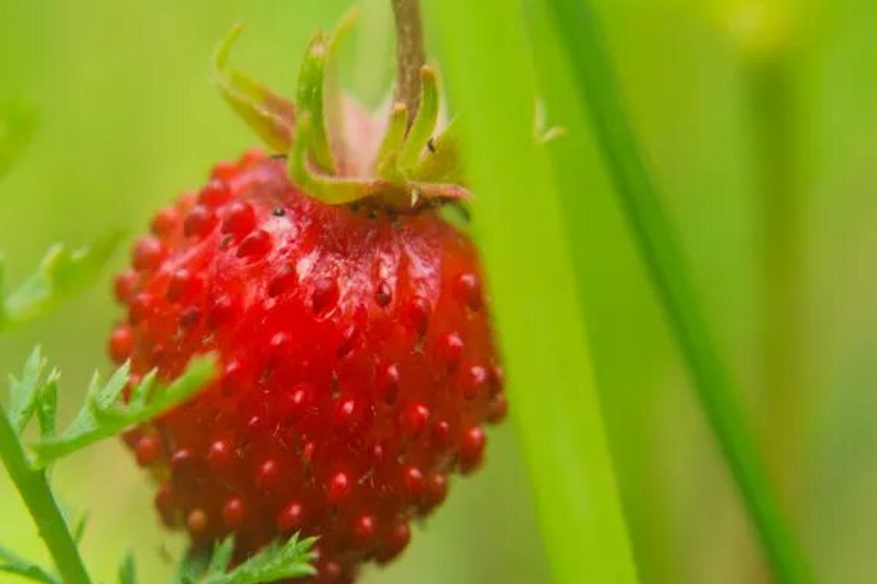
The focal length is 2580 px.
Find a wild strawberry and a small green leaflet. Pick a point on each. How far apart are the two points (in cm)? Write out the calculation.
Wild strawberry: at (309, 362), depth ≈ 8.0 cm
Small green leaflet: at (210, 580), depth ≈ 7.5 cm
Offset in the image plane ≈ 0.7 cm
Depth offset = 8.0 − 7.5 = 0.5 cm
Distance = √(offset in the image plane² + depth offset²) = √(0.7² + 0.5²) = 0.9 cm
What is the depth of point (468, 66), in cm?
7.0
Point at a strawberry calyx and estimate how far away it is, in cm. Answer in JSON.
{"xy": [348, 133], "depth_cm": 8.6}
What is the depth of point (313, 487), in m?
0.08
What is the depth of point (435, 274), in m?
0.08
